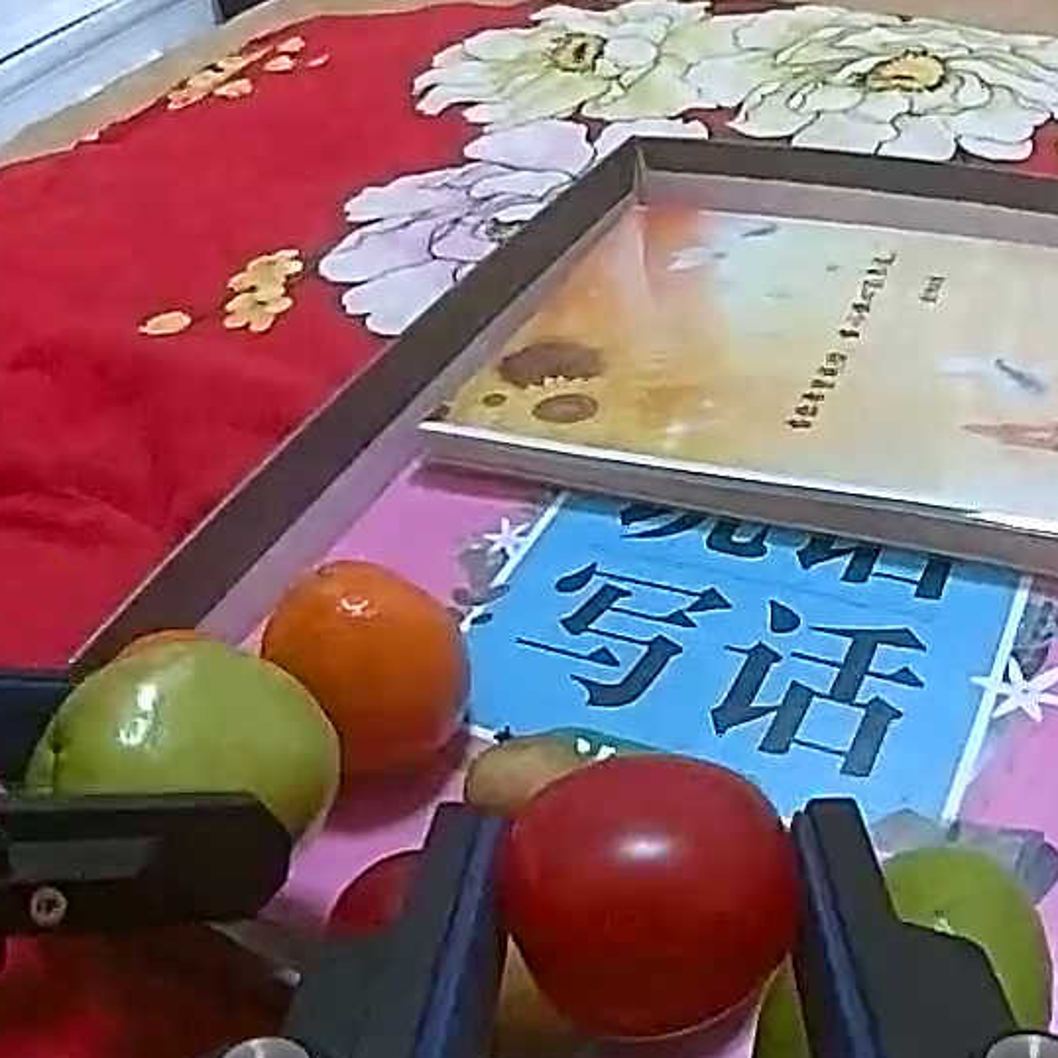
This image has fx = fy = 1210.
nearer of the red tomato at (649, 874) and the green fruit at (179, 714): the red tomato
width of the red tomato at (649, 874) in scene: 2.6 cm
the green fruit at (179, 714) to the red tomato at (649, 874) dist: 9.1 cm
